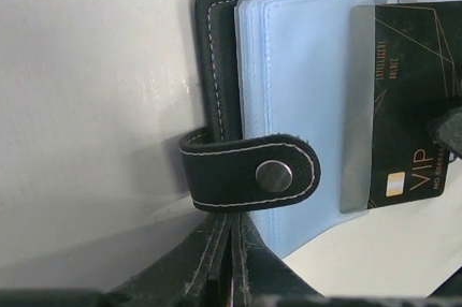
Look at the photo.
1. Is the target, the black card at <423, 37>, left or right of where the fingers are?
Right.
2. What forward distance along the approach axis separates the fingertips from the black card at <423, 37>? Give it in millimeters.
57 mm.
